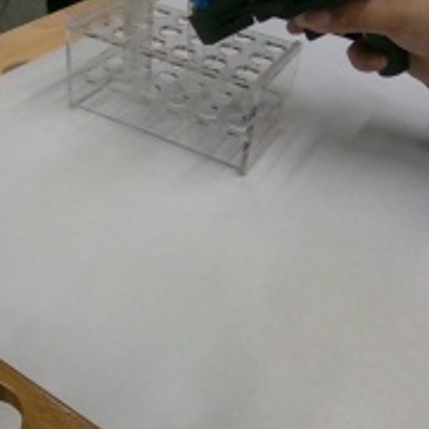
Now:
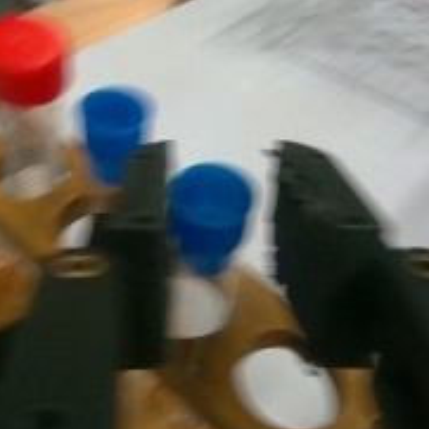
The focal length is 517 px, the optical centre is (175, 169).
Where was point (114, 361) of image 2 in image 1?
on the gripper
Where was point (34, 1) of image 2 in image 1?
out of view
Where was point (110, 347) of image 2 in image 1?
on the gripper
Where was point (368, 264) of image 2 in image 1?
on the gripper
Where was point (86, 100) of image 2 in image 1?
out of view
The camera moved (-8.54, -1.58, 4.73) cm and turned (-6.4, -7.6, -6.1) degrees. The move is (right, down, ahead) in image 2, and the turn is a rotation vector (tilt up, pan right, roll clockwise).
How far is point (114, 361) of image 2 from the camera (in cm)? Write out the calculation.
Same point in image 1: it moves with the camera, so can't triangulate
Depth by eye ≈ 5.4 cm
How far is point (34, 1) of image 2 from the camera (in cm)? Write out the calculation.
Same point in image 1: out of view, so can't triangulate
Depth by eye ≈ 161.6 cm
